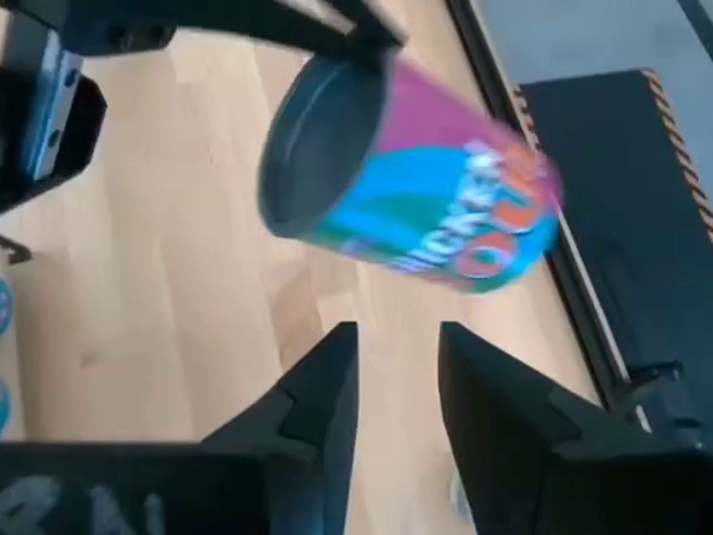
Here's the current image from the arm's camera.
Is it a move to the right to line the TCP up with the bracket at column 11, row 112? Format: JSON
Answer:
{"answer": false}
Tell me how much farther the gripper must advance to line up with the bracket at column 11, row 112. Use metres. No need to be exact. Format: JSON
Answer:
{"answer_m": 0.05}
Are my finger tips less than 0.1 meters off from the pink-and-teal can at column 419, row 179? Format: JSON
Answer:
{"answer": true}
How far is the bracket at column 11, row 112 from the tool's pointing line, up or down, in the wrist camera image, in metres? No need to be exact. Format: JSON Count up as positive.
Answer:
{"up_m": 0.05}
